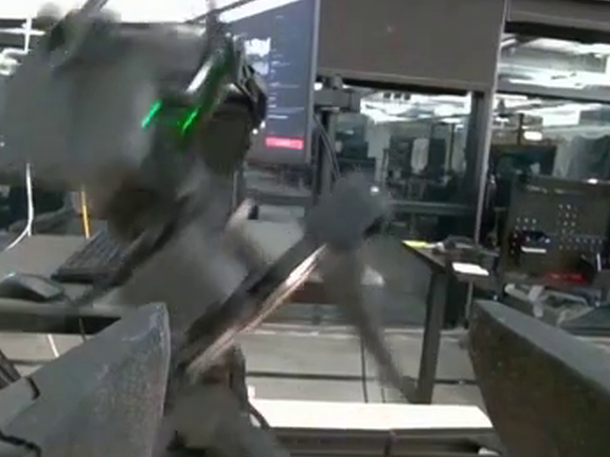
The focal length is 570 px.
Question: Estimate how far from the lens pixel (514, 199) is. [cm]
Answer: around 242.1 centimetres

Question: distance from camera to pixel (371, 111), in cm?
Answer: around 352.5 centimetres

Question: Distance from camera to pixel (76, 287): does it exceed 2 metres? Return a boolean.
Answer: false

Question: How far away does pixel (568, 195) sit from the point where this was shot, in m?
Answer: around 2.416 metres

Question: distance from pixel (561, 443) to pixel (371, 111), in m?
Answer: around 3.547 metres

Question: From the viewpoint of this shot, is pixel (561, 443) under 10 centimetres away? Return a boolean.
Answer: true

